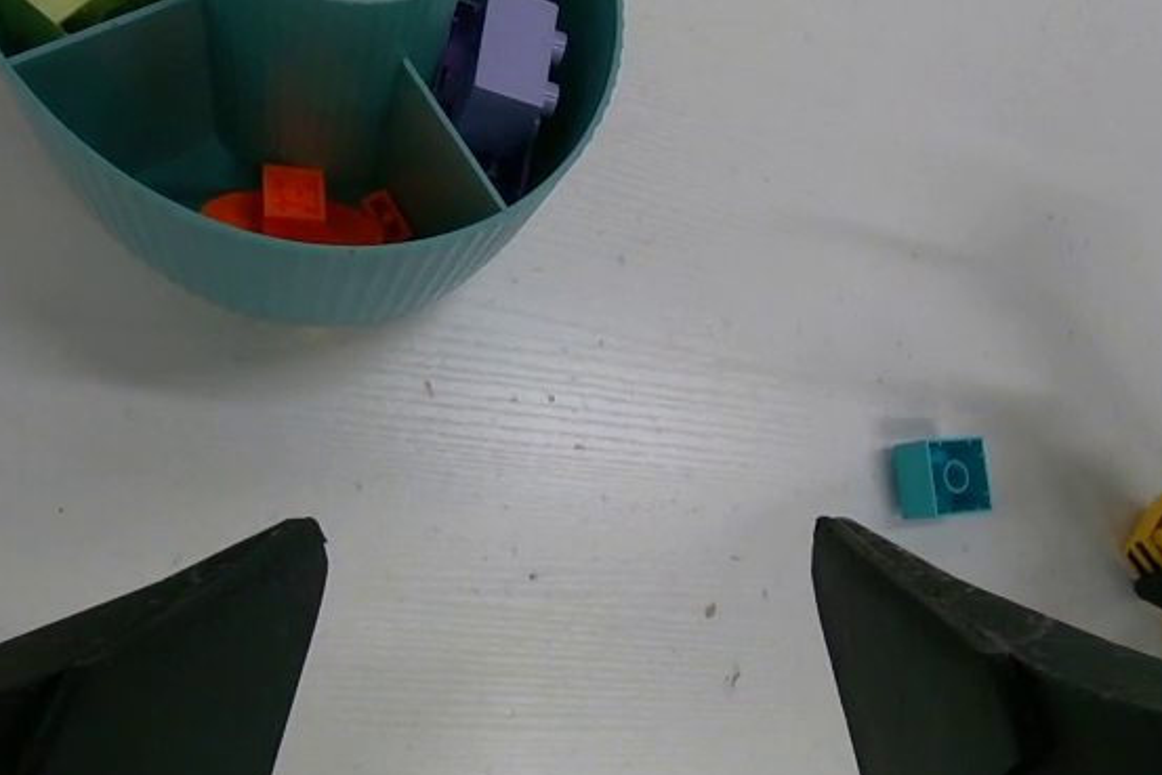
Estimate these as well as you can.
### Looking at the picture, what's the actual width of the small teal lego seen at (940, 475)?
The small teal lego seen at (940, 475) is roughly 1.5 in across.

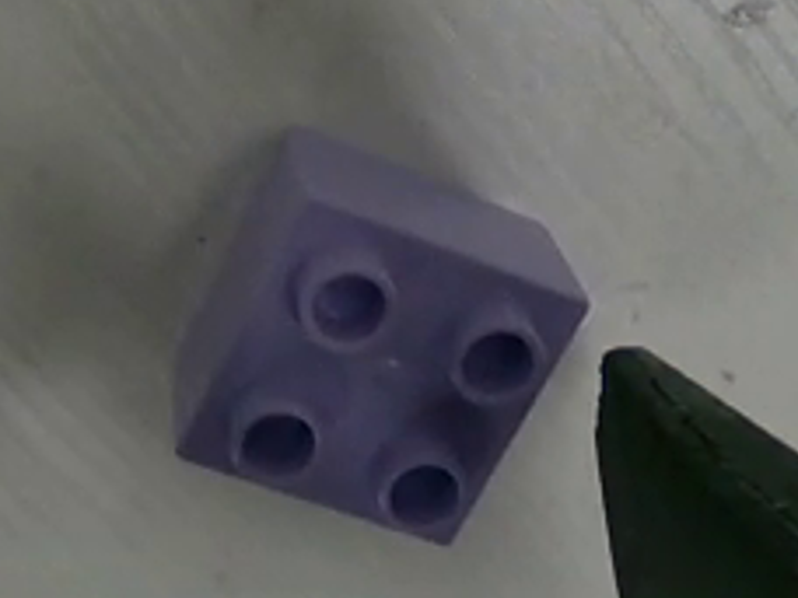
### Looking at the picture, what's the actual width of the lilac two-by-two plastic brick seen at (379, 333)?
The lilac two-by-two plastic brick seen at (379, 333) is roughly 1.3 in across.

